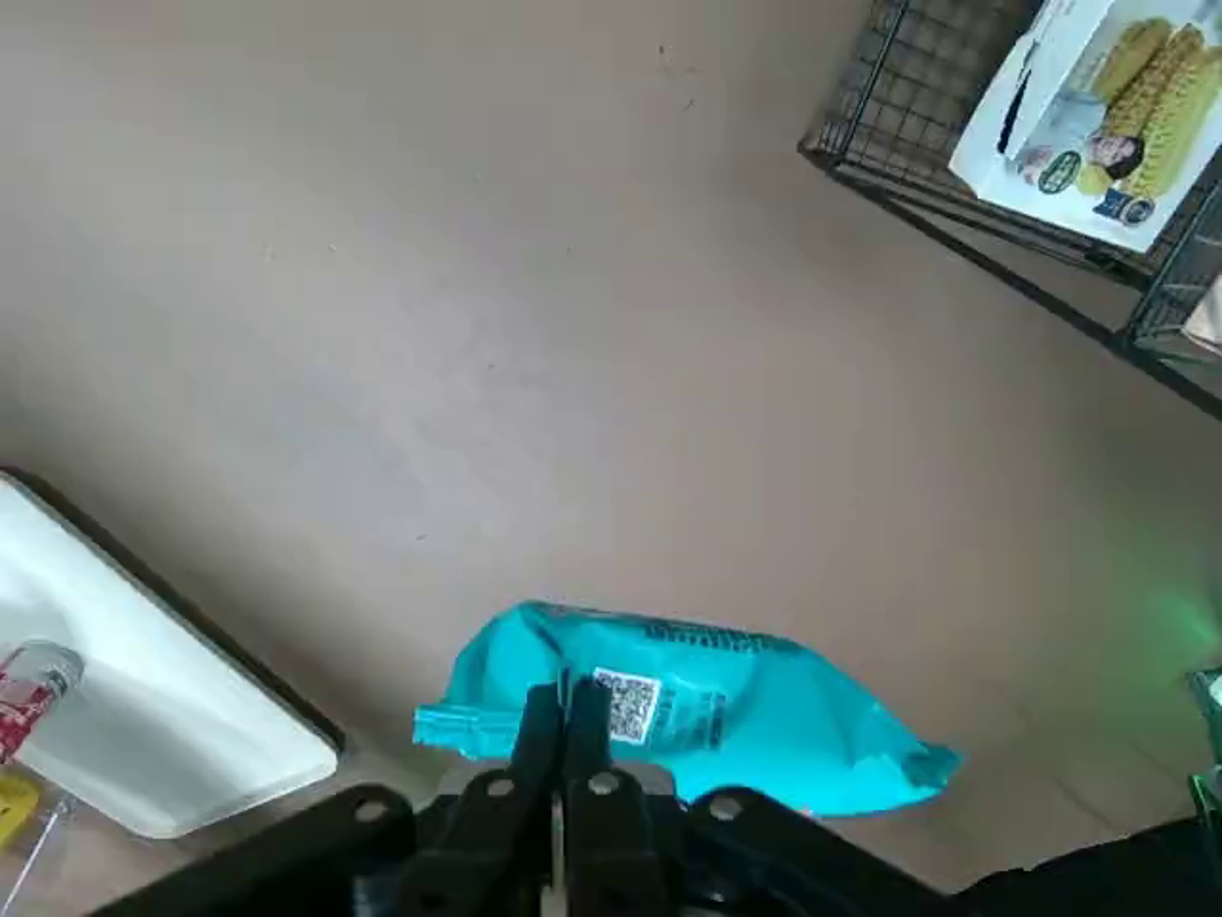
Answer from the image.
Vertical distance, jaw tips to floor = 313 mm
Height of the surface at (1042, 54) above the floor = 49 mm
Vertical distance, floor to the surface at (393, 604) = 0 mm
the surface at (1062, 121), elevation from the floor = 62 mm
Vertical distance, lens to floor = 415 mm
